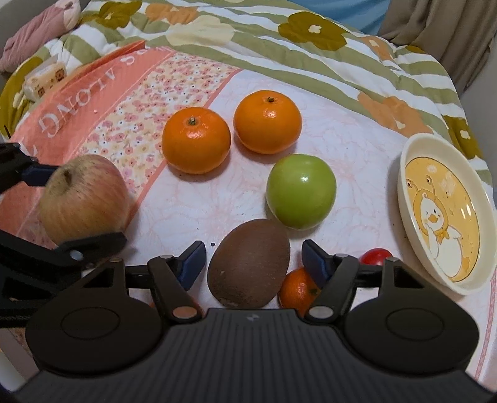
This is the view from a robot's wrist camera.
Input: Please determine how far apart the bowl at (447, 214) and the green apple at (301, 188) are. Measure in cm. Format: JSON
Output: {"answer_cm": 20.9}
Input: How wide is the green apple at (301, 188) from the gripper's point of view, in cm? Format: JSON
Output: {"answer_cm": 4.9}
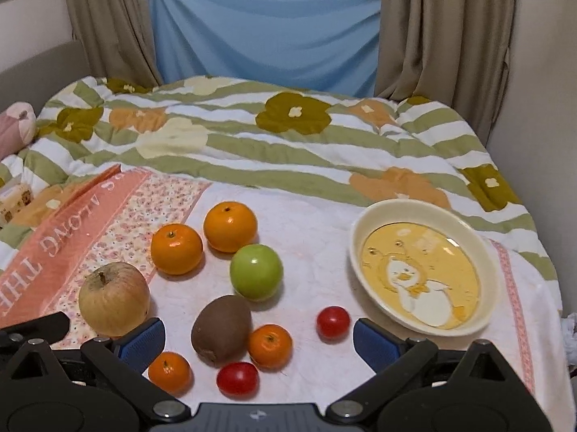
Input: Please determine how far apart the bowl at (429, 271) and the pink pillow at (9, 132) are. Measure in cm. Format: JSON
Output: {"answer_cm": 117.9}
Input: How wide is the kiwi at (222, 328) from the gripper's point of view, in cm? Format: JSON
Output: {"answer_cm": 5.7}
